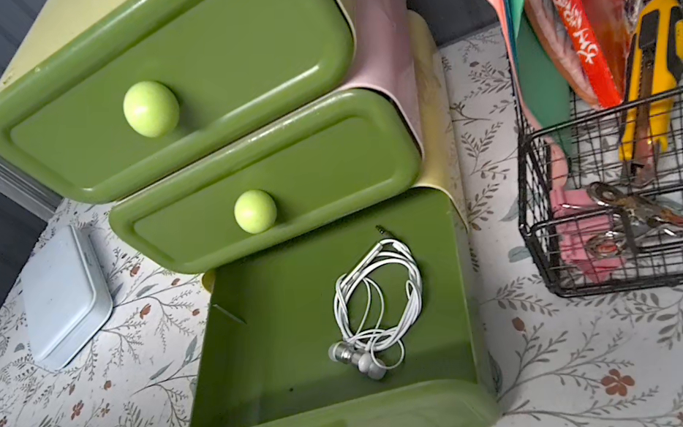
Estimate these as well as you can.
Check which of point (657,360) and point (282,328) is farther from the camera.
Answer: point (282,328)
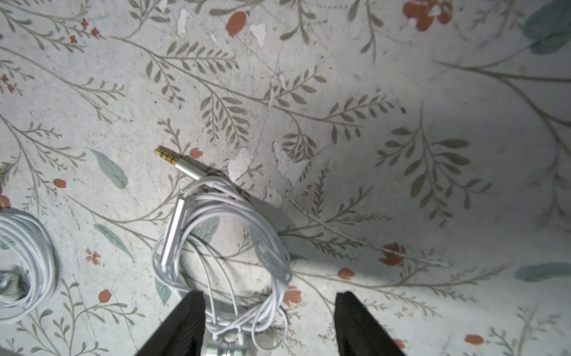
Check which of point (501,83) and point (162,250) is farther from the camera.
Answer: point (162,250)
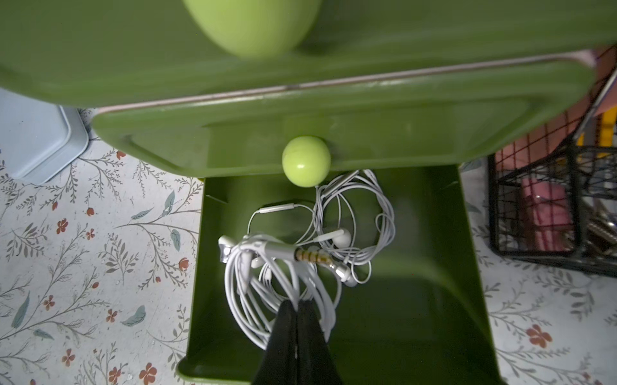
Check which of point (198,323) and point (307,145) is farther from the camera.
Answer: point (198,323)
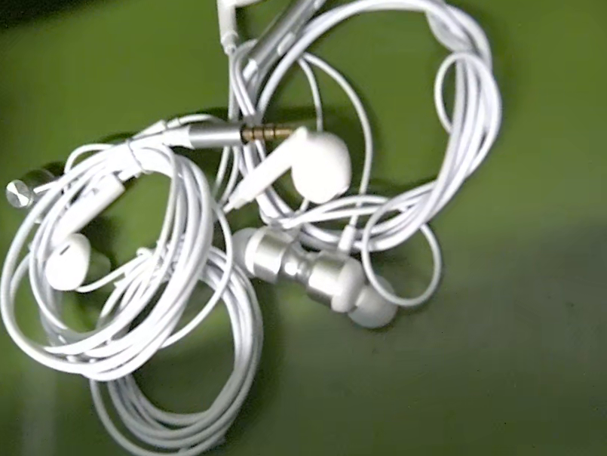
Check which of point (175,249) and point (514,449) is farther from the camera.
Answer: point (175,249)
